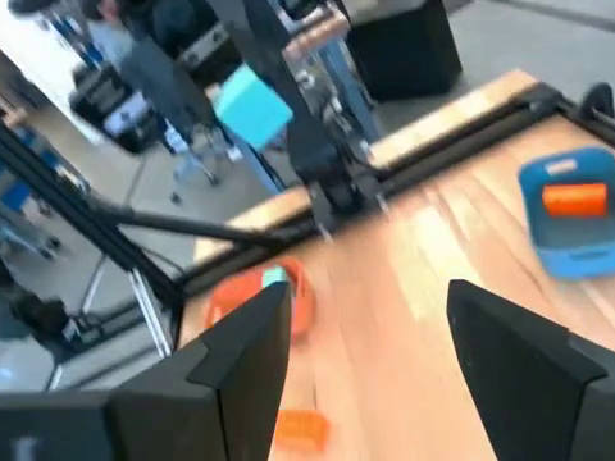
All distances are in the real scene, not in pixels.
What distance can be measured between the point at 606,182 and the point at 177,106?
1.517 ft

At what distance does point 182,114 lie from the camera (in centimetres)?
30.4

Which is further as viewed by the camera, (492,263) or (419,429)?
(492,263)

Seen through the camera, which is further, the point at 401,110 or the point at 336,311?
the point at 401,110

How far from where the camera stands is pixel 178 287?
2.509ft

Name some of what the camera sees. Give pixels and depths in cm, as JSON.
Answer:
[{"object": "blue bowl", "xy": [581, 251], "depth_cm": 38.8}]

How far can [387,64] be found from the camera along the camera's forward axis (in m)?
2.439

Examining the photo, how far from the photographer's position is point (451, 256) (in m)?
0.531

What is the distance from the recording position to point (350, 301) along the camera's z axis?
56.7cm

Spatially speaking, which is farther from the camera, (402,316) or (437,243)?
(437,243)

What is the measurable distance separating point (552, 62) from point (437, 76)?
0.617m

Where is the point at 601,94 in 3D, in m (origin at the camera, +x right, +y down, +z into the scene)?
(0.416, -0.193, 0.553)

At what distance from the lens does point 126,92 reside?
0.985 ft

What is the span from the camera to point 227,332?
76 mm

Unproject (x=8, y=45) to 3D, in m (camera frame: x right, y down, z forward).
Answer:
(-3.008, -1.868, 4.342)

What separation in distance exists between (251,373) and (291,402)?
465 mm

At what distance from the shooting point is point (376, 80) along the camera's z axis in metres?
2.555

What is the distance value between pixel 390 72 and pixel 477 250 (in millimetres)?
2204
